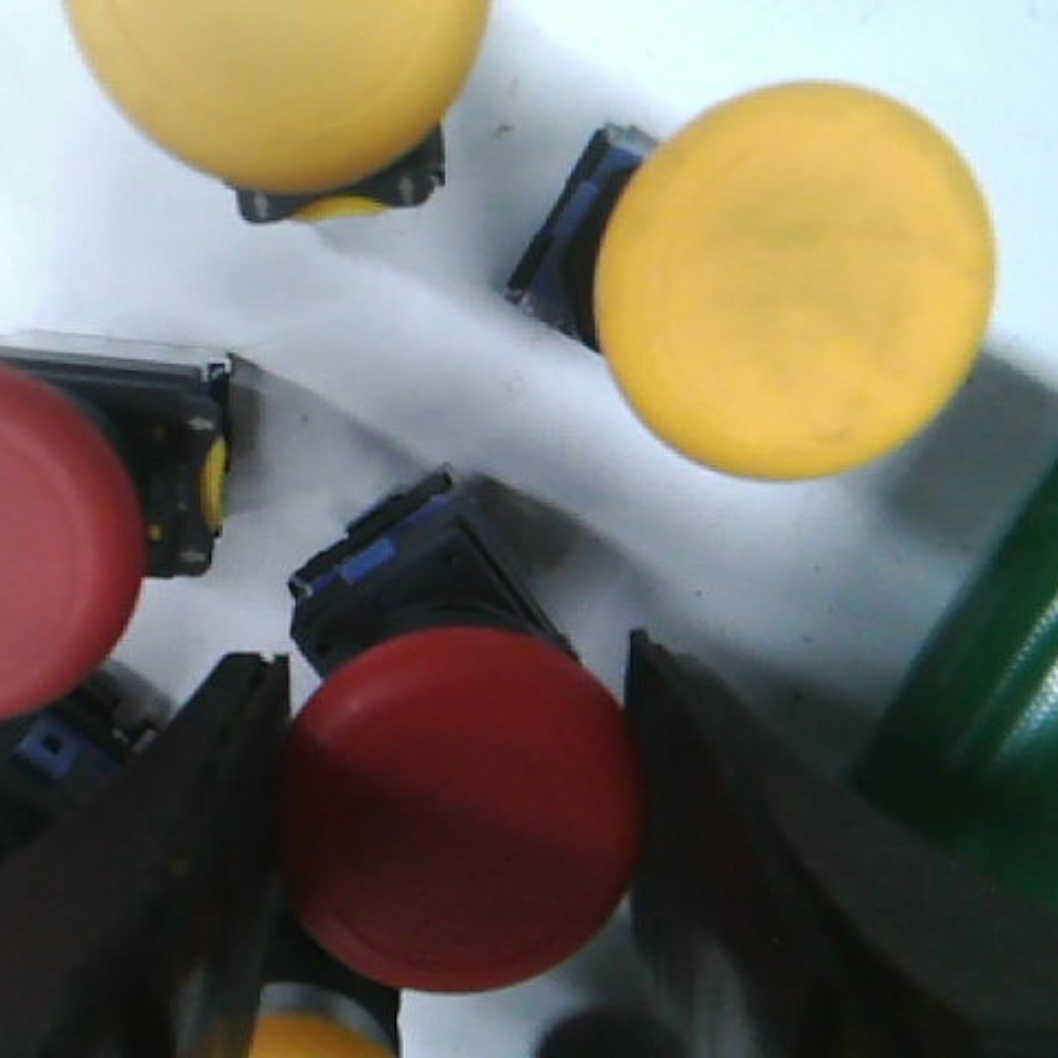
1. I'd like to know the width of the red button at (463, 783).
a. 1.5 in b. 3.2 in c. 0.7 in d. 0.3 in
a. 1.5 in
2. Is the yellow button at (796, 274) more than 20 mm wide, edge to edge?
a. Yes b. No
a. Yes
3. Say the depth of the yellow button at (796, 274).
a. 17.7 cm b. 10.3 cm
b. 10.3 cm
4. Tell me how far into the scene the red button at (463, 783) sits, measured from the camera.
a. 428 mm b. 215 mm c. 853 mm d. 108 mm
d. 108 mm
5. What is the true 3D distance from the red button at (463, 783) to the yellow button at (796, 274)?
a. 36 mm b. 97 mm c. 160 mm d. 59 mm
d. 59 mm
